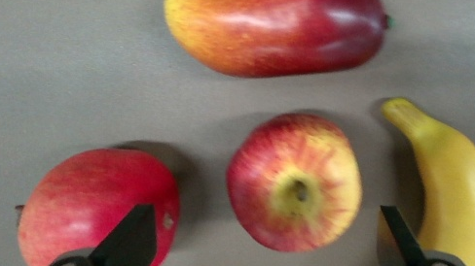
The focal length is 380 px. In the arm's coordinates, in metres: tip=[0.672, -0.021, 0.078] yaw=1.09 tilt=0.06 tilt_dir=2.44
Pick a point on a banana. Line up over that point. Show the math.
Banana: pixel (455, 187)
Going straight down, the gripper lands at: (268, 211)
Error right in the image ~ 0.105 m
Error up in the image ~ 0.000 m
Image right, in the arm's axes = (cos(yaw), sin(yaw)) = (cos(1.09), sin(1.09)) = (0.462, 0.887)
Image up, in the arm's axes = (-sin(yaw), cos(yaw)) = (-0.887, 0.462)
Move = error right * image right + error up * image up = 0.105 * (0.462, 0.887) + 0.000 * (-0.887, 0.462) = (0.049, 0.093) m
Target = tip + move = (0.672, -0.021) + (0.049, 0.093) = (0.721, 0.072) m
Distance to move = sqrt(0.049**2 + 0.093**2) = 0.105 m
Lined up before moving (within 0.02 m)? 0.105 >= 0.02, so no
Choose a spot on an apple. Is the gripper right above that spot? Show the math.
Apple: pixel (296, 182)
Going straight down, the gripper lands at: (268, 211)
Error right in the image ~ 0.014 m
Error up in the image ~ 0.013 m
Image right, in the arm's axes = (cos(yaw), sin(yaw)) = (cos(1.09), sin(1.09)) = (0.462, 0.887)
Image up, in the arm's axes = (-sin(yaw), cos(yaw)) = (-0.887, 0.462)
Move = error right * image right + error up * image up = 0.014 * (0.462, 0.887) + 0.013 * (-0.887, 0.462) = (-0.005, 0.018) m
Target = tip + move = (0.672, -0.021) + (-0.005, 0.018) = (0.667, -0.003) m
Distance to move = sqrt((-0.005)**2 + 0.018**2) = 0.019 m
Lined up (within 0.02 m)? 0.019 < 0.02, so yes
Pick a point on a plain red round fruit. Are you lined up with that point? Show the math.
Plain red round fruit: pixel (93, 208)
Going straight down, the gripper lands at: (268, 211)
Error right in the image ~ -0.083 m
Error up in the image ~ 0.004 m
Image right, in the arm's axes = (cos(yaw), sin(yaw)) = (cos(1.09), sin(1.09)) = (0.462, 0.887)
Image up, in the arm's axes = (-sin(yaw), cos(yaw)) = (-0.887, 0.462)
Move = error right * image right + error up * image up = -0.083 * (0.462, 0.887) + 0.004 * (-0.887, 0.462) = (-0.042, -0.072) m
Target = tip + move = (0.672, -0.021) + (-0.042, -0.072) = (0.630, -0.093) m
Distance to move = sqrt((-0.042)**2 + (-0.072)**2) = 0.083 m
Lined up (within 0.02 m)? 0.083 >= 0.02, so no
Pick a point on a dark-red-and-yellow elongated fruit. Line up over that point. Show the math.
Dark-red-and-yellow elongated fruit: pixel (278, 16)
Going straight down, the gripper lands at: (268, 211)
Error right in the image ~ 0.007 m
Error up in the image ~ 0.095 m
Image right, in the arm's axes = (cos(yaw), sin(yaw)) = (cos(1.09), sin(1.09)) = (0.462, 0.887)
Image up, in the arm's axes = (-sin(yaw), cos(yaw)) = (-0.887, 0.462)
Move = error right * image right + error up * image up = 0.007 * (0.462, 0.887) + 0.095 * (-0.887, 0.462) = (-0.081, 0.050) m
Target = tip + move = (0.672, -0.021) + (-0.081, 0.050) = (0.591, 0.029) m
Distance to move = sqrt((-0.081)**2 + 0.050**2) = 0.095 m
Lined up before moving (within 0.02 m)? 0.095 >= 0.02, so no
